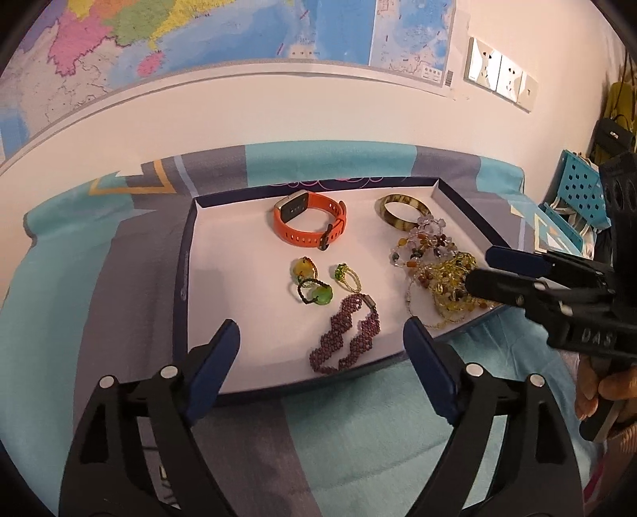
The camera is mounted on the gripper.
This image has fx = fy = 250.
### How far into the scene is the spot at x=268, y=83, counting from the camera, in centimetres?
23.6 cm or so.

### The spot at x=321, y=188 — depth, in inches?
About 9.9 in from the camera.

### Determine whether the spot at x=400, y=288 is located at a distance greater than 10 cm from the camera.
Yes

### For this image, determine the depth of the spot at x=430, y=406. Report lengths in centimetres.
That's 12.5 cm.

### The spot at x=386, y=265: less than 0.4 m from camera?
Yes

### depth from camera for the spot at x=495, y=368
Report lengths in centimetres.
It's 14.1 cm away.

